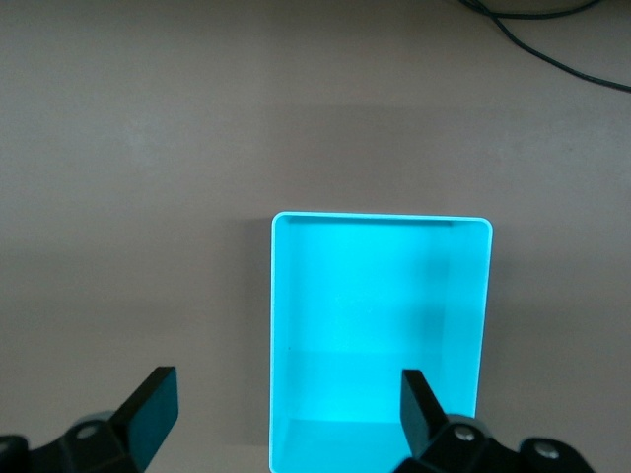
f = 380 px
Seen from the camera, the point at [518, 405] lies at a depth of 54.4 centimeters.
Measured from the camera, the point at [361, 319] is 53.0 centimeters away.
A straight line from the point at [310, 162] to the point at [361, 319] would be 22.7 centimeters long.
